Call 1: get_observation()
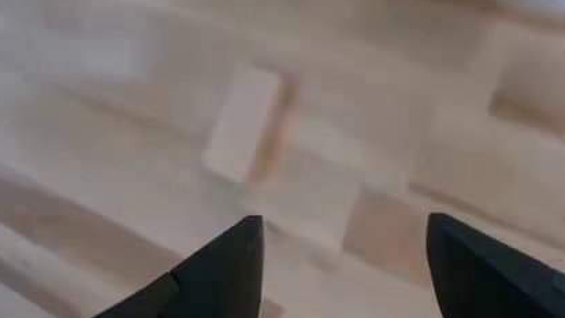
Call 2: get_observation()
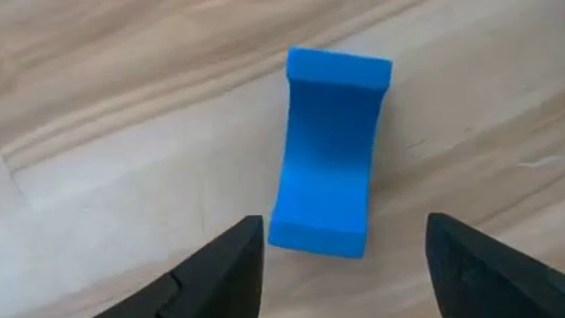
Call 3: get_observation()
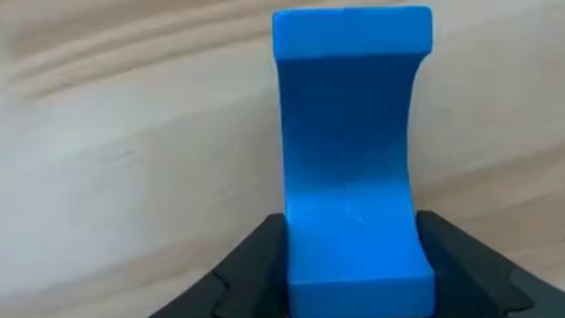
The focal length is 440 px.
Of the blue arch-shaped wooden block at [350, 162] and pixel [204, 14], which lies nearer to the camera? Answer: Looks like the blue arch-shaped wooden block at [350, 162].
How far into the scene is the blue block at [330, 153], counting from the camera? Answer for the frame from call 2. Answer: The camera is 0.143 meters from the blue block at [330, 153].
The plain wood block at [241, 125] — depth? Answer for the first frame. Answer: 0.238 meters, roughly.
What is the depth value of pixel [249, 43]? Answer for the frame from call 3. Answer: 0.123 meters, roughly.
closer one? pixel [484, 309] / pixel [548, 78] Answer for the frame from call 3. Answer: Pixel [484, 309] is the nearer one.
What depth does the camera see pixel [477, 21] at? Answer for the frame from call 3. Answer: 0.117 meters from the camera.
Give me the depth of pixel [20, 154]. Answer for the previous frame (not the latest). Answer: About 0.180 meters from the camera.
